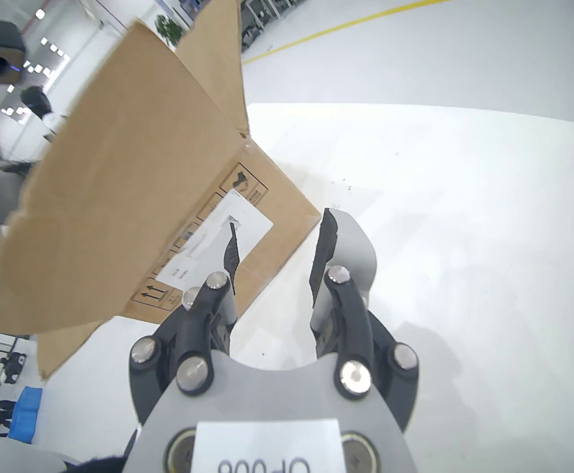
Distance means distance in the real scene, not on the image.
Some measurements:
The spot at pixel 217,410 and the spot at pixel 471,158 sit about 0.30 m from each other.
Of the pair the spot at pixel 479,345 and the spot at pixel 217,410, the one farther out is the spot at pixel 479,345.
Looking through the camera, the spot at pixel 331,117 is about 0.40 m away.
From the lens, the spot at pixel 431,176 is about 0.24 m away.
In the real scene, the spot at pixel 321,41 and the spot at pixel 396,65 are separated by 1.31 m, point to point.
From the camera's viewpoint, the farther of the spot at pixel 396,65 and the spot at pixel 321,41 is the spot at pixel 321,41.
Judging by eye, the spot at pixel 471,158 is 0.21 m from the camera.
